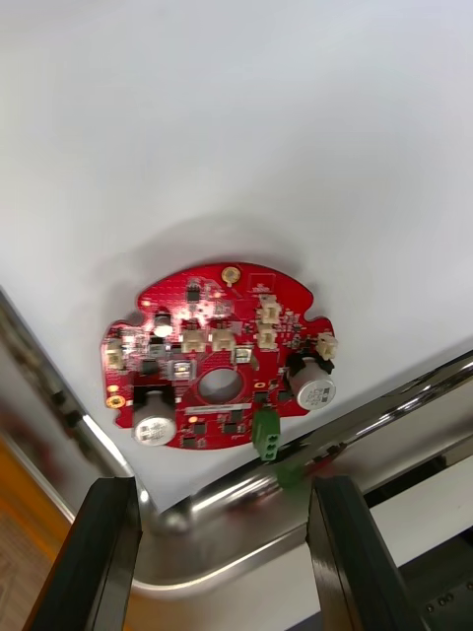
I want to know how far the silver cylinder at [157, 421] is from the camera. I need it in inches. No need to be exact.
The depth is 6 in.
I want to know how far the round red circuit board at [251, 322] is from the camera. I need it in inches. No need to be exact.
The depth is 6 in.
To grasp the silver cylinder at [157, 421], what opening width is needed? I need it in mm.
15 mm, roughly.
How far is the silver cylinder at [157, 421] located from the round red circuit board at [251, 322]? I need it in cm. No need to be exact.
approx 5 cm
